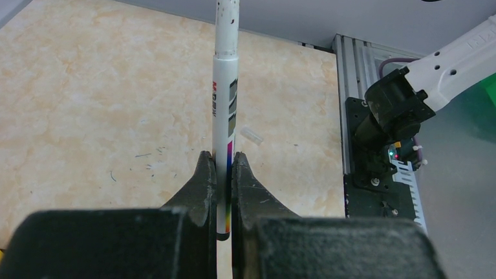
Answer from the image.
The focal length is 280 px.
Q1. how far is the hand from the white pen at the finger tips
A1. ~5.0 cm

